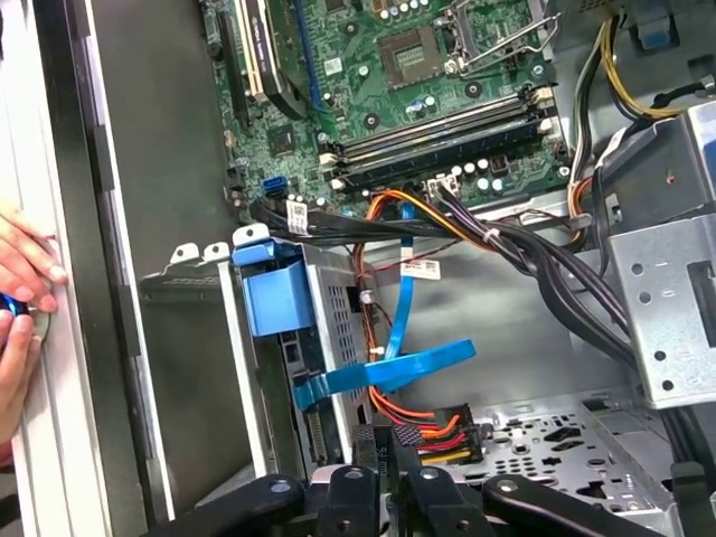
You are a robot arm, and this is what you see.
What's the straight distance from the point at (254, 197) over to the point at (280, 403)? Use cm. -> Estimated: 20.2 cm.
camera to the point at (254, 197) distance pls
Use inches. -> Around 13.8 in.
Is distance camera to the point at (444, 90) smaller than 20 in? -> yes
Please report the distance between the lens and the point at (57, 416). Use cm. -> Somewhere near 41.9 cm.
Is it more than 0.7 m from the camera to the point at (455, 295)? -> no
